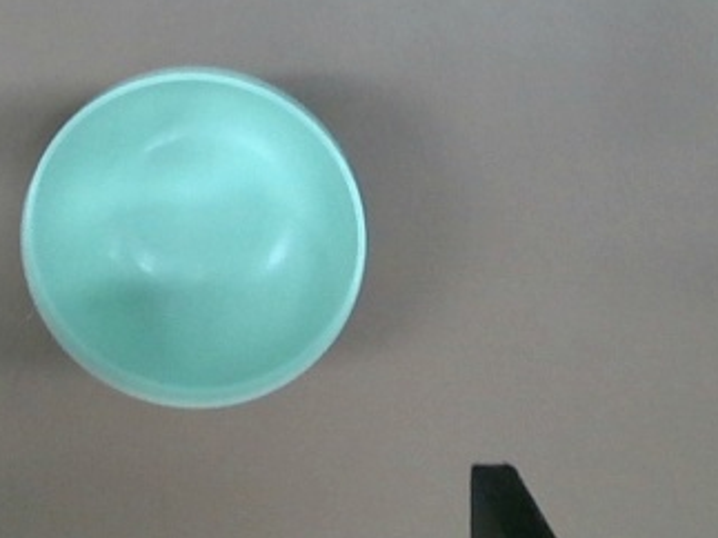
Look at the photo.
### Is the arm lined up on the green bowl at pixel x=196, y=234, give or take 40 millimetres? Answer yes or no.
yes

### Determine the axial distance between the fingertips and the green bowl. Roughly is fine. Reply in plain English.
About 210 millimetres along the axis.

